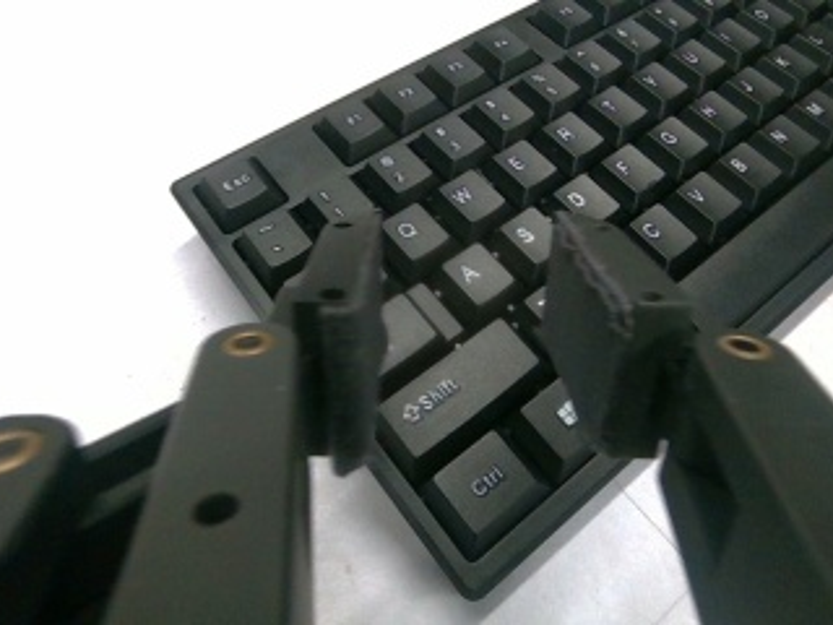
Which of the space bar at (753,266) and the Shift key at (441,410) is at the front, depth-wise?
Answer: The Shift key is nearer.
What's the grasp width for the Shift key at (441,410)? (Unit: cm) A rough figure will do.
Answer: 2 cm
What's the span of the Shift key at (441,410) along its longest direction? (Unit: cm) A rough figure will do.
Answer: close to 4 cm
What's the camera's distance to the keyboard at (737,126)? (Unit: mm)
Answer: Estimated at 164 mm.
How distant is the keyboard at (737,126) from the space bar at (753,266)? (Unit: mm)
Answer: The distance is about 48 mm.
